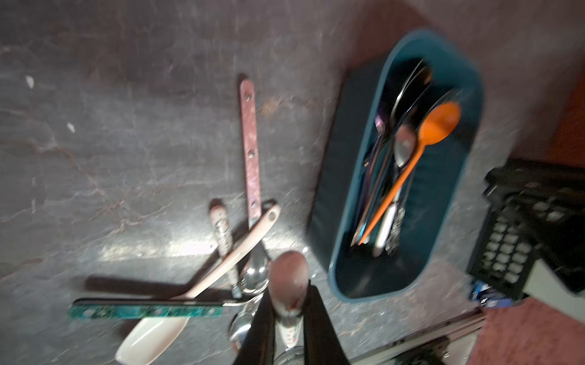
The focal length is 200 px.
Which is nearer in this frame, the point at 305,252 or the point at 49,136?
the point at 49,136

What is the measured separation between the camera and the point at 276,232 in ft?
0.757

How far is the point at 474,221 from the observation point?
43.6 cm

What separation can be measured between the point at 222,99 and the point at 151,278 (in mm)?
162

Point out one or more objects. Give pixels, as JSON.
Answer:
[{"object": "spoon", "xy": [288, 268]}]

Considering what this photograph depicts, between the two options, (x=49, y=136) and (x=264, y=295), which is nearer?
(x=264, y=295)

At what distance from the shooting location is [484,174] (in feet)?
1.322

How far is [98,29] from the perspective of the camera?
0.134 metres

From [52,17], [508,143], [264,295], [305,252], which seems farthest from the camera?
[508,143]

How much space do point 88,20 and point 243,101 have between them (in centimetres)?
10.5

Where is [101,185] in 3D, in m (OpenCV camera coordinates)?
(-0.141, 0.003, 0.154)

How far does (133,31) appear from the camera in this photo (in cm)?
14.1

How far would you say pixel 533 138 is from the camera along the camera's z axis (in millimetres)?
455

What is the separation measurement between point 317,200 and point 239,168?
0.298 feet

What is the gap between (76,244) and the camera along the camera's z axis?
15.6 cm

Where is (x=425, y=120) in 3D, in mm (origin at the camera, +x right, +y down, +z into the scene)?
(148, -62, 225)

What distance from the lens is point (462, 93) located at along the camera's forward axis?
22.8 cm

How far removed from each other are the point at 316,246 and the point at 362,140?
0.111m
